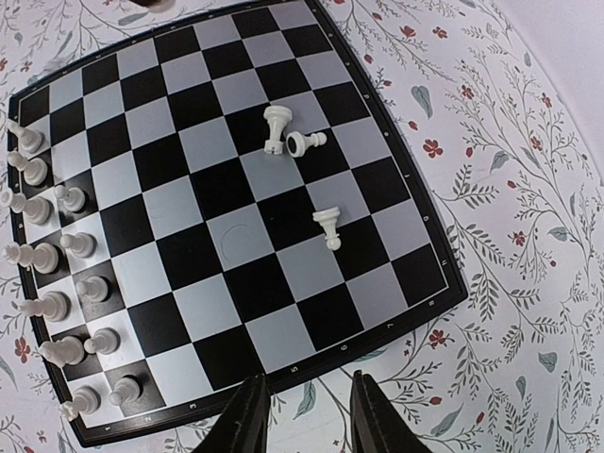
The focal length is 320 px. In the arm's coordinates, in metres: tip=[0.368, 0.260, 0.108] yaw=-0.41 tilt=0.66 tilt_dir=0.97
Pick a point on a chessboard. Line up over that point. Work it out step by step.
Chessboard: at (229, 290)
Where the gripper would land: (287, 347)
Offset right in the picture: about -0.032 m
Offset up in the picture: about 0.033 m
Picture right, in the arm's axes = (cos(yaw), sin(yaw)) = (cos(-0.41), sin(-0.41)) = (0.917, -0.399)
Picture up, in the arm's axes = (-sin(yaw), cos(yaw)) = (0.399, 0.917)
Move = offset right * picture right + offset up * picture up = -0.032 * (0.917, -0.399) + 0.033 * (0.399, 0.917) = (-0.016, 0.043) m
Target = tip + move = (0.368, 0.260) + (-0.016, 0.043) = (0.352, 0.303) m
Distance to move = sqrt((-0.016)^2 + 0.043^2) = 0.046 m
Lined up already (within 0.02 m)? 0.046 >= 0.02, so no
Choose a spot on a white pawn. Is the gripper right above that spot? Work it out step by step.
White pawn: at (72, 197)
Where the gripper would land: (287, 347)
Offset right in the picture: about -0.134 m
Offset up in the picture: about 0.086 m
Picture right, in the arm's axes = (cos(yaw), sin(yaw)) = (cos(-0.41), sin(-0.41)) = (0.917, -0.399)
Picture up, in the arm's axes = (-sin(yaw), cos(yaw)) = (0.399, 0.917)
Move = offset right * picture right + offset up * picture up = -0.134 * (0.917, -0.399) + 0.086 * (0.399, 0.917) = (-0.089, 0.132) m
Target = tip + move = (0.368, 0.260) + (-0.089, 0.132) = (0.279, 0.392) m
Distance to move = sqrt((-0.089)^2 + 0.132^2) = 0.159 m
Lined up (within 0.02 m)? 0.159 >= 0.02, so no
